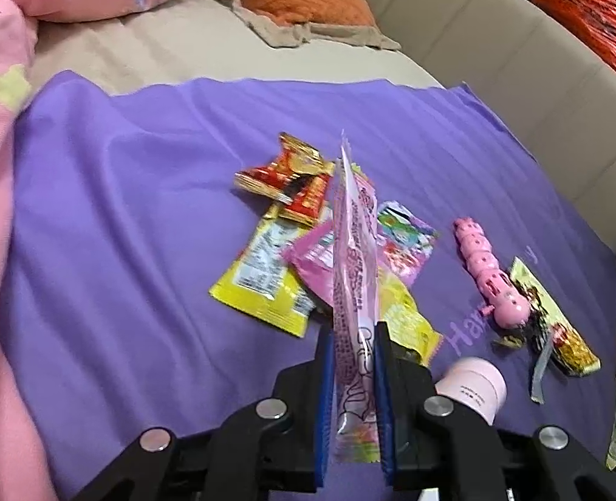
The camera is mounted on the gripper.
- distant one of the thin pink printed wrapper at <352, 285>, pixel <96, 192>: pixel <96, 192>
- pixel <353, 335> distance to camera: 0.109 m
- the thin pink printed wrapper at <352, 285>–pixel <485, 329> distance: 0.256 m
